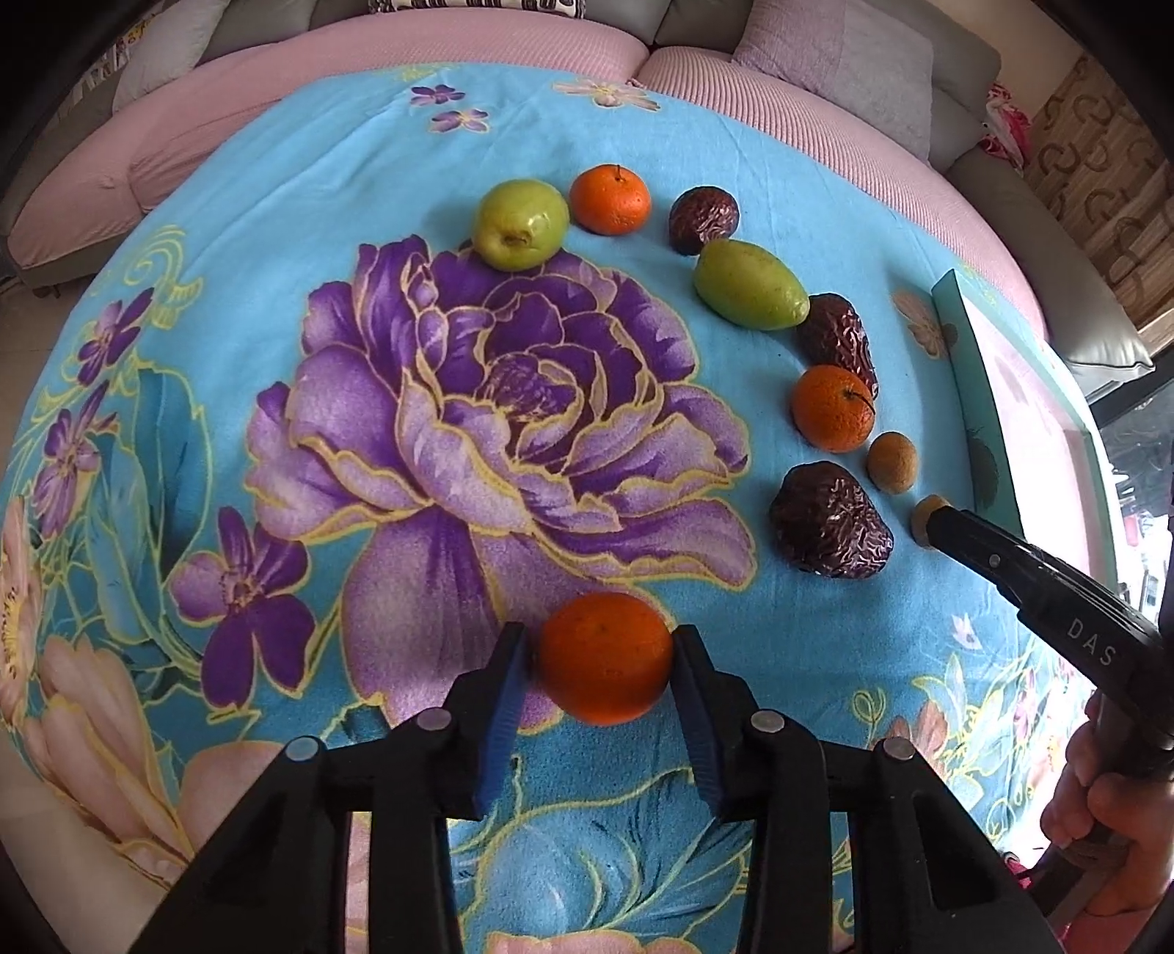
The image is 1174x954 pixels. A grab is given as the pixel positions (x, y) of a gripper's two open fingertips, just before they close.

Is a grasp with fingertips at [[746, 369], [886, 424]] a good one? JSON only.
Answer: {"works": true}

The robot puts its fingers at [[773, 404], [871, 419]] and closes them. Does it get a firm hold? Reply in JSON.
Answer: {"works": true}

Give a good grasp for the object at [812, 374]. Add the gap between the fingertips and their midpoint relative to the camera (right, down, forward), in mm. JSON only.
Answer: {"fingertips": [[753, 396], [882, 420]], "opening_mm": 75, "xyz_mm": [95, -45, 164]}

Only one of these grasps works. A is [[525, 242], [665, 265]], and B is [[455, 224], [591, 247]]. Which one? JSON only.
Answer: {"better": "B", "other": "finger_hits_object"}

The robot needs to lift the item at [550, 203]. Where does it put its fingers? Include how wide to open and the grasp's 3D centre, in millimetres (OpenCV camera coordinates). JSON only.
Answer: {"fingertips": [[449, 232], [591, 244]], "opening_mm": 59, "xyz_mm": [-30, -115, 157]}

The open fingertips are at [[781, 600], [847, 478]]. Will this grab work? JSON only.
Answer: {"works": true}

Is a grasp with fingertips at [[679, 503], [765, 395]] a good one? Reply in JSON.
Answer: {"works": false, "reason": "misses"}

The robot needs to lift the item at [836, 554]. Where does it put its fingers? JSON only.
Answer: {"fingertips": [[801, 617], [826, 453]]}

